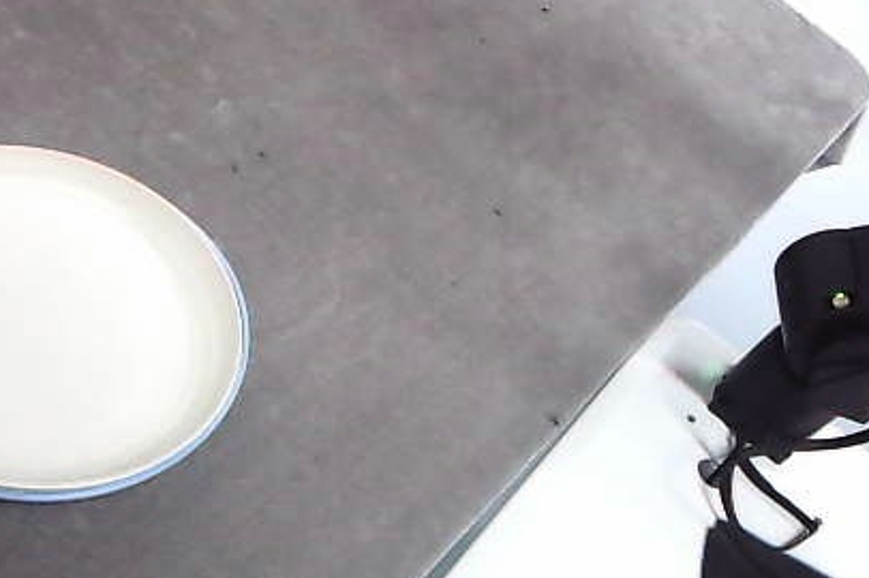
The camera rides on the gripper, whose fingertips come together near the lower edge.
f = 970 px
Question: How far the fingers are from the white plate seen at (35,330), in centimeters? A rough figure will do. Digits only.
Answer: 40

